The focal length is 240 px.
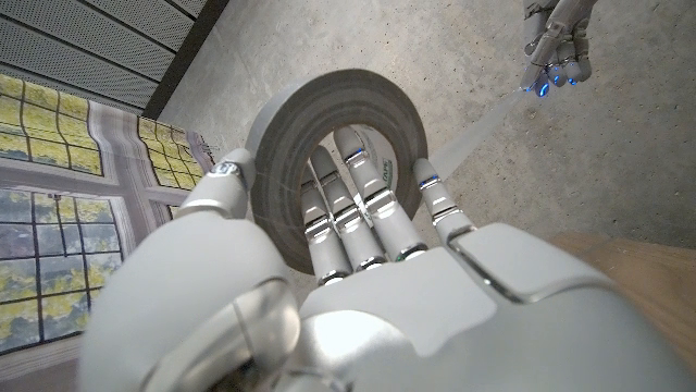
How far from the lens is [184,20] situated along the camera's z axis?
3.887ft

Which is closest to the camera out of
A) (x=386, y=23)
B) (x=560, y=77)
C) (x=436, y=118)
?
(x=560, y=77)

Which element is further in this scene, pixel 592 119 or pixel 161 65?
pixel 161 65

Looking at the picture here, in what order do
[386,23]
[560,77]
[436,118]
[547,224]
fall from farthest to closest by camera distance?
[386,23]
[436,118]
[547,224]
[560,77]

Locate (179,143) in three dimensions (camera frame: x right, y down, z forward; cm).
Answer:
(-58.1, -19.4, 86.4)

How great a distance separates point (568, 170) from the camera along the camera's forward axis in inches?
22.29

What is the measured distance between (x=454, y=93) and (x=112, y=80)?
1.612 meters

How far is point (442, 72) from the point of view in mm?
704

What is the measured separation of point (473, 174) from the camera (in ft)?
2.159

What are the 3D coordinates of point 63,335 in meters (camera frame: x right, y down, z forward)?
(-0.431, 0.189, 0.374)

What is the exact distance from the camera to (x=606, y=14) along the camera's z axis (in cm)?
54.6

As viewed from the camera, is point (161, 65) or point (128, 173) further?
point (161, 65)

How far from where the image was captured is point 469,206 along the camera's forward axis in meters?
0.660

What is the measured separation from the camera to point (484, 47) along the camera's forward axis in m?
0.657

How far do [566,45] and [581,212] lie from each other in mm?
409

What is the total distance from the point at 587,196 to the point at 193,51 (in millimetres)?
1711

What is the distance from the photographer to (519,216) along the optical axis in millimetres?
606

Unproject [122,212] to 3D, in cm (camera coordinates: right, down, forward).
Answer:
(-49.6, 2.2, 54.5)

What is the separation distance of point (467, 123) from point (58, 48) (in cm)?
168.8

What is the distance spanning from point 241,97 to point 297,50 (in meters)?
0.342

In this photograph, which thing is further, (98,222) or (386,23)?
(386,23)

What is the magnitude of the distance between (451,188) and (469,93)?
247 mm

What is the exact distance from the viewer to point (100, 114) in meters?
0.673
